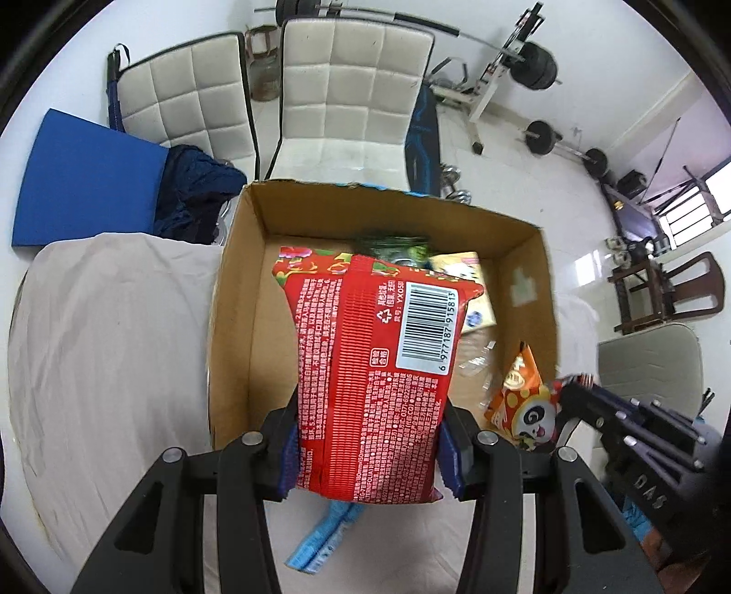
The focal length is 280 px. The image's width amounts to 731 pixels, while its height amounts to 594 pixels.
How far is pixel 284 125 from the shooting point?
686 millimetres

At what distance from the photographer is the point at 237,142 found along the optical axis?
644mm

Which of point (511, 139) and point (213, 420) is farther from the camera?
point (511, 139)

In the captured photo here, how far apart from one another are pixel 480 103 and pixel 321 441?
1919 millimetres

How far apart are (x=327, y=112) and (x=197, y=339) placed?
2.369 feet

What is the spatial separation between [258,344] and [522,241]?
13.62 inches

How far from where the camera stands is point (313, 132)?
0.731 m

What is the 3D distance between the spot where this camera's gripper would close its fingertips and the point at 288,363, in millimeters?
193

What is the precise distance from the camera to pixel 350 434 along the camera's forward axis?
8.3 centimetres

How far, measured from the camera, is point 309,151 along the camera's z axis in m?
0.744

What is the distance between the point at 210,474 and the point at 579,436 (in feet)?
1.752

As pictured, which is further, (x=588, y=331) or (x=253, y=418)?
(x=588, y=331)

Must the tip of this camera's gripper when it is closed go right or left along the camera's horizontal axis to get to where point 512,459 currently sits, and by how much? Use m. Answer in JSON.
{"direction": "right", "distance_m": 0.041}

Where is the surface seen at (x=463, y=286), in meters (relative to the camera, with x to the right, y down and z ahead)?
(0.033, -0.007, 0.094)

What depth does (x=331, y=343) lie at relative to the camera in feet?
0.278

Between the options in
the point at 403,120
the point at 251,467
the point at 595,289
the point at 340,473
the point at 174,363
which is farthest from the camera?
the point at 595,289

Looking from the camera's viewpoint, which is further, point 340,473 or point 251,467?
point 340,473

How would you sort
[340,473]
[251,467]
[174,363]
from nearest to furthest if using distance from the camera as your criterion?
1. [251,467]
2. [340,473]
3. [174,363]

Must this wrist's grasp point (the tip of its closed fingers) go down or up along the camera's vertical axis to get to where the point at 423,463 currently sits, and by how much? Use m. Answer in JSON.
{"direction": "down", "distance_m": 0.020}

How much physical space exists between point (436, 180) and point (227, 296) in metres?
1.164

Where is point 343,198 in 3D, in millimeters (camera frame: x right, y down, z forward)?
(-24, -106, 257)

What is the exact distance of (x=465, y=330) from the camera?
0.293 m

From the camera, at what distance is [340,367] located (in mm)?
84

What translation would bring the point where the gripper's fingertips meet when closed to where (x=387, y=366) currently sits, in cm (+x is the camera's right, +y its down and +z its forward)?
(0.6, -1.6, -4.5)

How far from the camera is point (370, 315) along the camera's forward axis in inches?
3.41

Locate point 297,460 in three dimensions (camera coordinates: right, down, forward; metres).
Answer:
(-0.024, 0.051, 0.080)

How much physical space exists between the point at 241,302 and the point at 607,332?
6.545 ft
